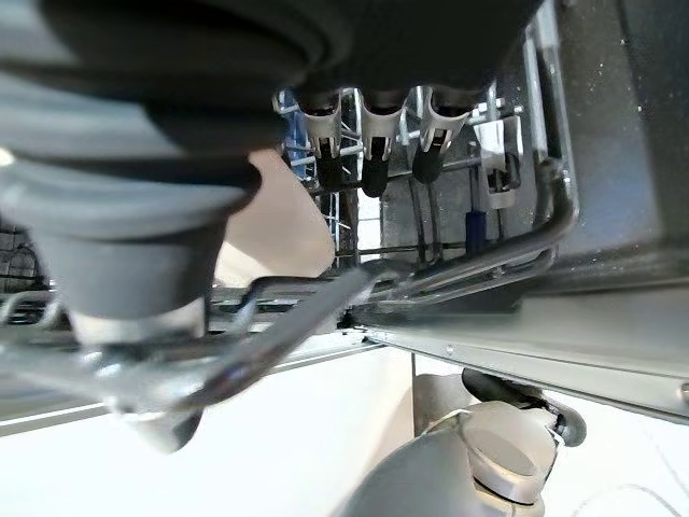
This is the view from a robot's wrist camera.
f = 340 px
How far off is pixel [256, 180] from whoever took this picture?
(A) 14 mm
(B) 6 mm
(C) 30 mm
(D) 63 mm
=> D
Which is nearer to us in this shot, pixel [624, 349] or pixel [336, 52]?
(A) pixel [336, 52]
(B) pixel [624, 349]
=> A
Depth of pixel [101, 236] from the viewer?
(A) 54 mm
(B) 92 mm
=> A
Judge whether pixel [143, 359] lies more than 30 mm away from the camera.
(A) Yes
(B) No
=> A
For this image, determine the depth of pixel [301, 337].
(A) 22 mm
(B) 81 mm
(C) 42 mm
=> B
